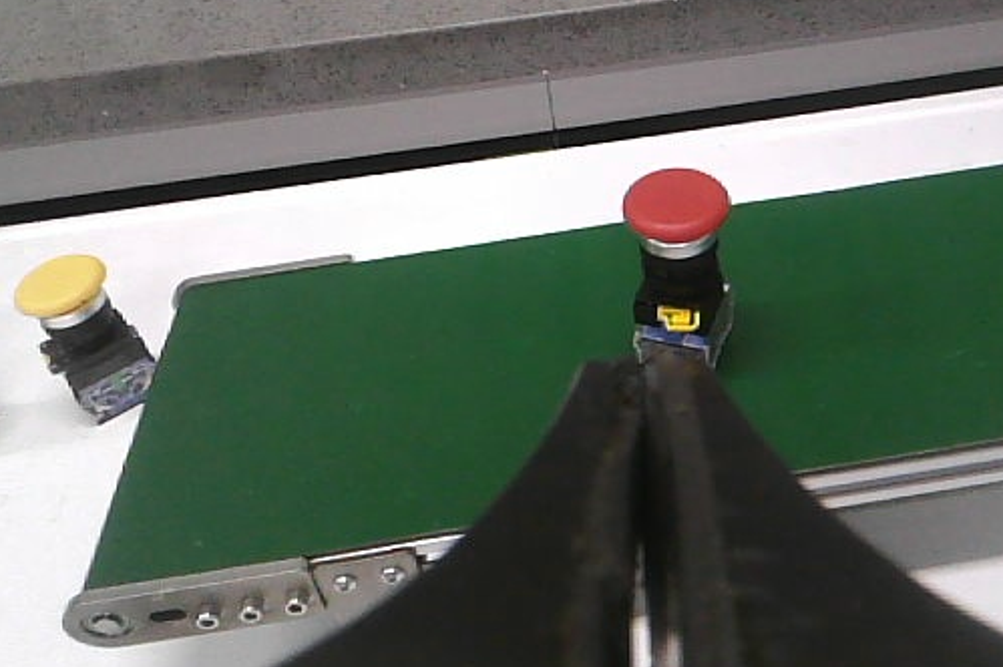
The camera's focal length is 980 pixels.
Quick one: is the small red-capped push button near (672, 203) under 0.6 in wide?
No.
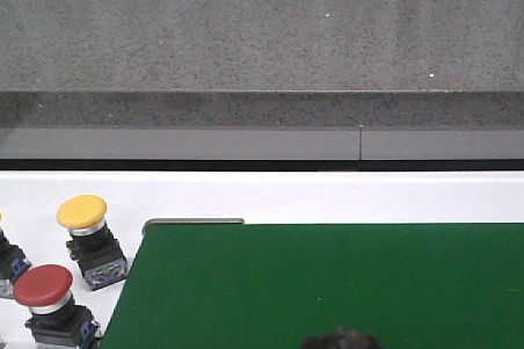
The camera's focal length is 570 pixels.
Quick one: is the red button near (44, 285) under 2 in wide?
Yes.
